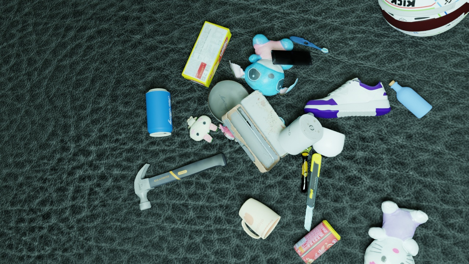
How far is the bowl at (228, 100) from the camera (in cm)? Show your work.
Opposite edges: (242, 85), (213, 116)
True span across the view ≈ 13.3 cm
Span in the image = sqrt((242 - 213)^2 + (116 - 85)^2) = 42 px
Focal length ≈ 340 px
Depth = focal length * true span / span in the image = 340 * 13.3 / 42 = 107.7 cm
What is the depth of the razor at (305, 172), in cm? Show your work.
Opposite edges: (307, 148), (302, 192)
True span across the view ≈ 13.4 cm
Span in the image = sqrt((307 - 302)^2 + (192 - 148)^2) = 44 px
Depth = focal length * true span / span in the image = 340 * 13.4 / 44 = 103.5 cm
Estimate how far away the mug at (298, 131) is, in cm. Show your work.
Opposite edges: (281, 147), (319, 122)
True span across the view ≈ 13.1 cm
Span in the image = sqrt((319 - 281)^2 + (147 - 122)^2) = 45 px
Depth = focal length * true span / span in the image = 340 * 13.1 / 45 = 99.0 cm
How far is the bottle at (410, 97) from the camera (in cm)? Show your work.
Opposite edges: (390, 81), (426, 113)
True span across the view ≈ 14.0 cm
Span in the image = sqrt((426 - 390)^2 + (113 - 81)^2) = 48 px
Depth = focal length * true span / span in the image = 340 * 14.0 / 48 = 99.2 cm
